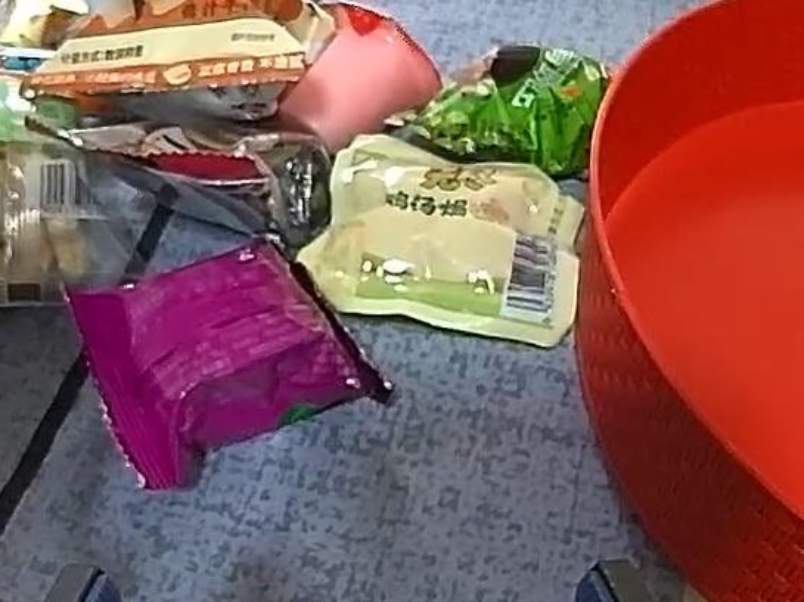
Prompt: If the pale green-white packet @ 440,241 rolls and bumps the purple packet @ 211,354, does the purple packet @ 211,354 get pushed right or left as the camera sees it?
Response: left

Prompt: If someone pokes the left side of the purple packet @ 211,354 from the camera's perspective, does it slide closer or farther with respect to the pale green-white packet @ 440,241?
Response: closer

